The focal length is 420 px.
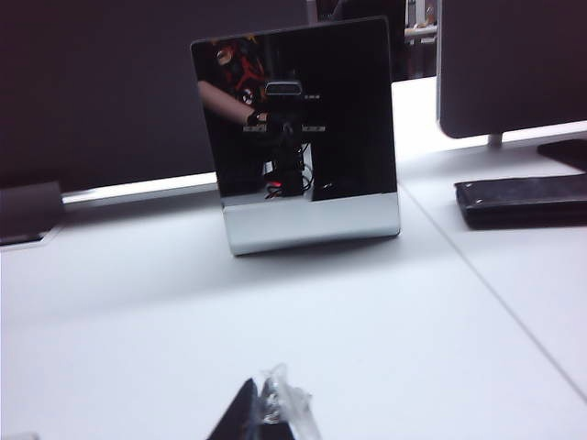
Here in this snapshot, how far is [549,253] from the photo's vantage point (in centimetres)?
40.8

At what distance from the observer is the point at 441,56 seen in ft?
2.125

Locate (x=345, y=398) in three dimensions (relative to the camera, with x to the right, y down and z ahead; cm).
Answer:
(3.2, 12.2, 28.4)

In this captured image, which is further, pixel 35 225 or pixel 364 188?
pixel 35 225

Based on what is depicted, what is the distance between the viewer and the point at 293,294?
1.308 feet

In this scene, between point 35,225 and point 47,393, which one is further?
point 35,225

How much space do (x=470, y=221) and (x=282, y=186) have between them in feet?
0.718

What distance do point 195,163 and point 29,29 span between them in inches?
11.44

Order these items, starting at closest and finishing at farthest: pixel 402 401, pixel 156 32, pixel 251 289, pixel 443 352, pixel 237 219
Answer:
pixel 402 401 → pixel 443 352 → pixel 251 289 → pixel 237 219 → pixel 156 32

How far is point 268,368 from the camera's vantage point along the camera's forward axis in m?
0.317

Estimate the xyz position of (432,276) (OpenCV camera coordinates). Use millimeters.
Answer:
(127, 55, 398)

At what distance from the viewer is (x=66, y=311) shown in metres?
0.421

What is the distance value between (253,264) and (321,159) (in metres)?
0.137

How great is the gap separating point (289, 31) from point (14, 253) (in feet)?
1.515

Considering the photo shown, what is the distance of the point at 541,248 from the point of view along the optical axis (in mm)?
417

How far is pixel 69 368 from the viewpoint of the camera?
0.344 metres

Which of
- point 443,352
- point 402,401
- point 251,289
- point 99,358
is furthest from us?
point 251,289

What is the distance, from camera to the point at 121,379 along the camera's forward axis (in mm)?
326

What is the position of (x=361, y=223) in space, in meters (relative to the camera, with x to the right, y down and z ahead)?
(0.071, 0.005, 0.468)

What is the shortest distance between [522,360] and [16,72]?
2.360 ft

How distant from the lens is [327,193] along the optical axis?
0.456 meters

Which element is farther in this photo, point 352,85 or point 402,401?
point 352,85

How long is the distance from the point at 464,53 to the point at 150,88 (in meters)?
0.484
